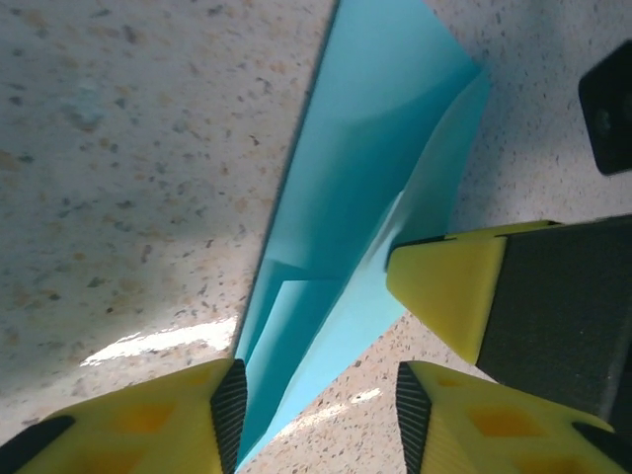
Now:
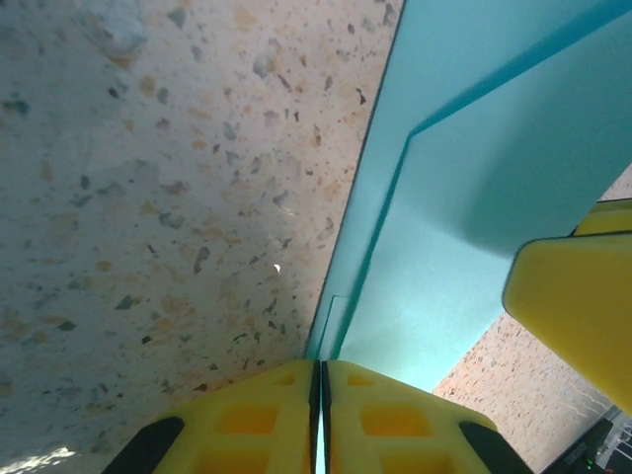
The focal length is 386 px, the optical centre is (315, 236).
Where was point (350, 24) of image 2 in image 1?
[239, 95]
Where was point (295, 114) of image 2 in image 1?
[206, 154]
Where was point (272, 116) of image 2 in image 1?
[189, 156]
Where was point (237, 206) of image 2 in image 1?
[169, 217]
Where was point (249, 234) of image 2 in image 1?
[180, 236]
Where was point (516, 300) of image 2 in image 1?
moved
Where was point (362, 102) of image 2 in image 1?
[256, 144]
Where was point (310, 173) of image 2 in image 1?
[222, 193]
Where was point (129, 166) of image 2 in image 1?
[94, 192]
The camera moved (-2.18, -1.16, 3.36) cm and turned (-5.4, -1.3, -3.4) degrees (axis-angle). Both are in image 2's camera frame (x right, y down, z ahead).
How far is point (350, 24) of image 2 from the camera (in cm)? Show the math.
Match in image 1: (239, 95)
Lens distortion: small
Without the rotation = (239, 95) rotated by (5.4, 1.3, 3.4) degrees = (255, 49)
Shift in x = 255 - 350 = -95 px
Pixels from centre = 255 - 315 = -60 px
Depth = (focal length · move right - pixels from centre · move ahead) / shift = (386 · (-2.18) - (-60) · 3.36) / (-95) = (-841.48 - (-201.6)) / (-95) = -639.88 / (-95) = 6.7 cm
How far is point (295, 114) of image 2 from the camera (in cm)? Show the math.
Match in image 1: (206, 154)
Lens distortion: small
Without the rotation = (206, 154) rotated by (5.4, 1.3, 3.4) degrees = (219, 109)
Shift in x = 219 - 295 = -76 px
Pixels from centre = 219 - 315 = -96 px
Depth = (focal length · move right - pixels from centre · move ahead) / shift = (386 · (-2.18) - (-96) · 3.36) / (-76) = (-841.48 - (-322.56)) / (-76) = -518.92 / (-76) = 6.8 cm
